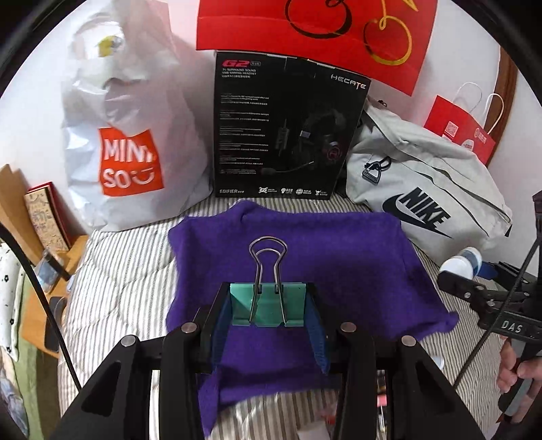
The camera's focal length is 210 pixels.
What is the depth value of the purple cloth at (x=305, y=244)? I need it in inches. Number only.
11.5
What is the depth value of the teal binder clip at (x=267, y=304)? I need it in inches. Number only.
4.3
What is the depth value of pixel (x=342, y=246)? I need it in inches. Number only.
11.7
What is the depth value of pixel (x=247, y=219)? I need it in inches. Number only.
10.6
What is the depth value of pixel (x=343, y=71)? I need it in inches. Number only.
7.7
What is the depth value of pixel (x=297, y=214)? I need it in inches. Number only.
11.3
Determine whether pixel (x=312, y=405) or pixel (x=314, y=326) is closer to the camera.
pixel (x=314, y=326)
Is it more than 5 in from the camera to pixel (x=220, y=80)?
Yes
